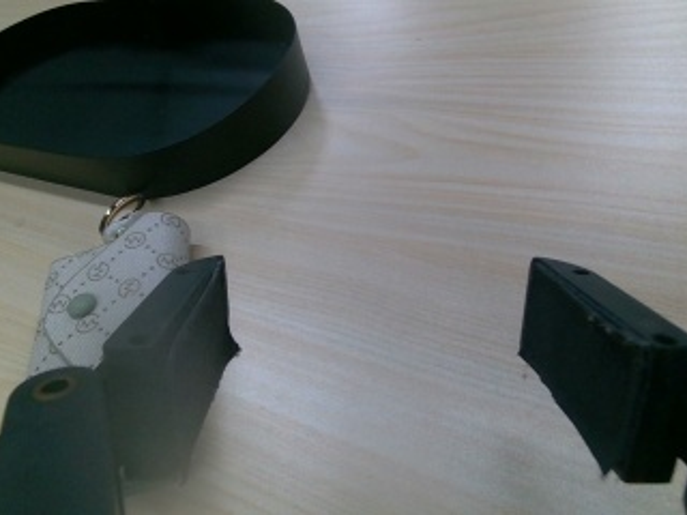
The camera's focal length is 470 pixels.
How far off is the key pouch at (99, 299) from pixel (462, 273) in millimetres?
The distance is about 136 mm.
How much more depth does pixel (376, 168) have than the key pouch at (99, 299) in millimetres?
That's about 50 mm.
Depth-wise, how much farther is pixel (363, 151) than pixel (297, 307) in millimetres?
Pixel (363, 151) is 46 mm farther back.
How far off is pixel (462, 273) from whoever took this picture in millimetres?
The camera is 177 mm from pixel (462, 273).
